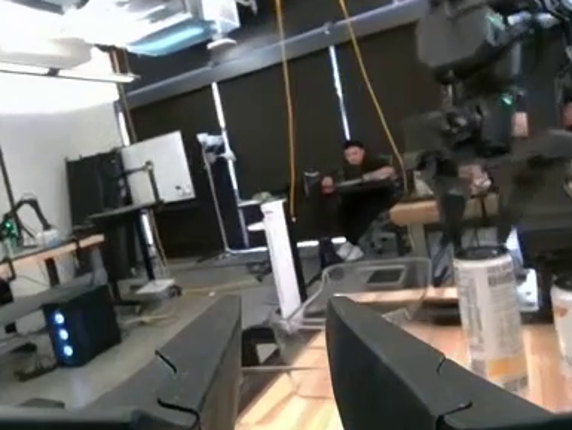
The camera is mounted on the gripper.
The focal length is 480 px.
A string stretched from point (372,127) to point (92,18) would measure 2.56 meters.
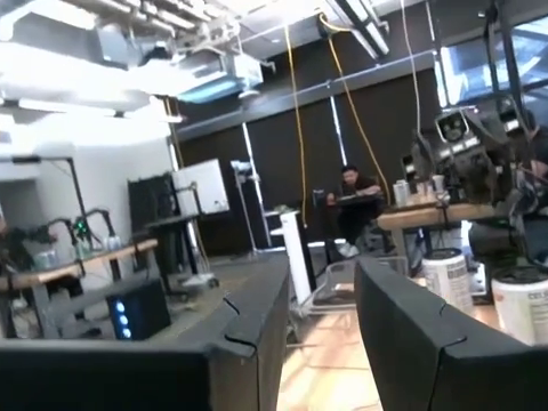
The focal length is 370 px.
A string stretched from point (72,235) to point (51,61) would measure 1.65 meters.
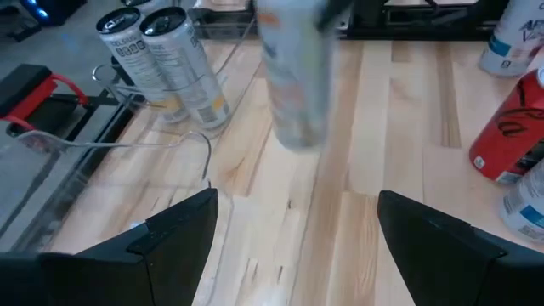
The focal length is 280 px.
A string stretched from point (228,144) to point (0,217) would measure 0.27 meters.
